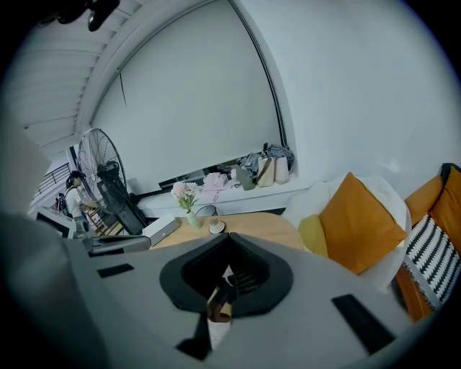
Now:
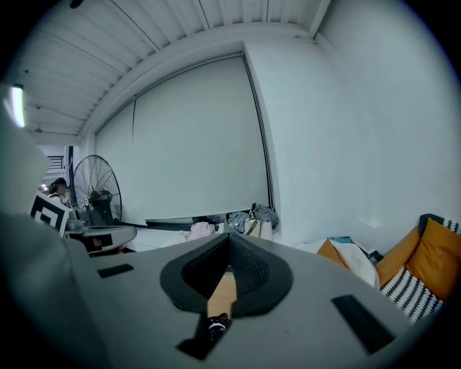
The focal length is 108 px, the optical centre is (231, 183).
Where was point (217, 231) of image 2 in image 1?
[230, 180]
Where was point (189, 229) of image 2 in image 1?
[201, 182]
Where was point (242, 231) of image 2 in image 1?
[256, 171]
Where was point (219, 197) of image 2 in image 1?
[227, 143]
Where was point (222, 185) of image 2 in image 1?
[229, 129]
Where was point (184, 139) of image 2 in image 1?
[181, 89]
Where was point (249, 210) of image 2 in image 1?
[261, 152]
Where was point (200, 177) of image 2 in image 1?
[204, 125]
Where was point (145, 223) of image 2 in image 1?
[158, 188]
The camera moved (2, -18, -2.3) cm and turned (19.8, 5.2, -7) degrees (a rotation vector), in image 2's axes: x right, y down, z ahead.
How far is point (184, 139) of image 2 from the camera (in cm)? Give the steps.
Same point in image 1: (181, 89)
Lens distortion: too large to triangulate
Depth ≈ 105.6 cm
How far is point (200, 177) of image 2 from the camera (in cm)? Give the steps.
Same point in image 1: (204, 125)
Lens distortion: too large to triangulate
Depth ≈ 109.7 cm
